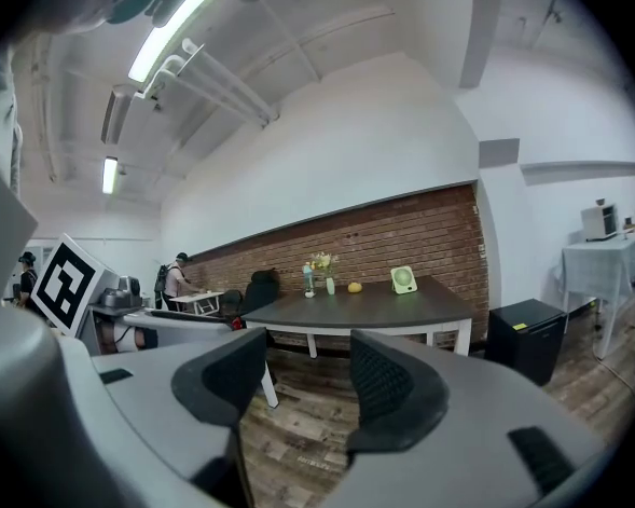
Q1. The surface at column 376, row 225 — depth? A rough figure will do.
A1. 135 cm

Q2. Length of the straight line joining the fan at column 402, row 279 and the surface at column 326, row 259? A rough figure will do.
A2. 57 cm

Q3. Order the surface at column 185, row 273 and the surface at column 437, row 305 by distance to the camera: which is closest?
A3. the surface at column 437, row 305

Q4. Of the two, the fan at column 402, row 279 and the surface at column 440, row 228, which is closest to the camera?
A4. the fan at column 402, row 279

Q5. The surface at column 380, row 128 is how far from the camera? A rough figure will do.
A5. 115 cm

